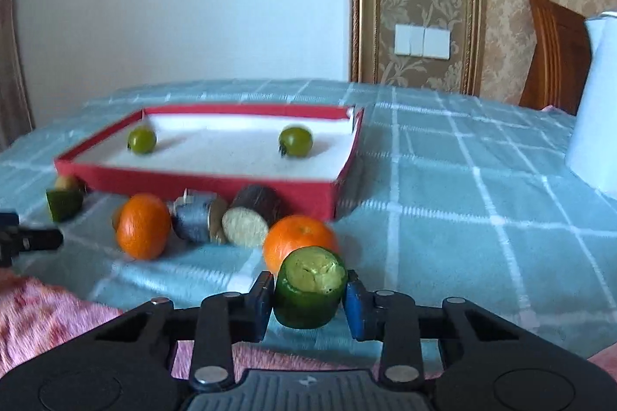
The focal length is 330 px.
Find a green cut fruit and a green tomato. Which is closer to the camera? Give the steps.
Green cut fruit: at (311, 279), depth ≈ 12.0 cm
Green tomato: at (294, 138), depth ≈ 31.5 cm
Depths: 12.0 < 31.5
Closer to the camera: green cut fruit
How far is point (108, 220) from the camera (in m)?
0.243
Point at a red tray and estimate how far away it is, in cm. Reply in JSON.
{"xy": [219, 148], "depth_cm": 35.8}
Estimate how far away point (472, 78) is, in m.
0.864
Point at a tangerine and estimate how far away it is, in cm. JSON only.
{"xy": [142, 232], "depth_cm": 18.4}
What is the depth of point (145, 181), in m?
0.253
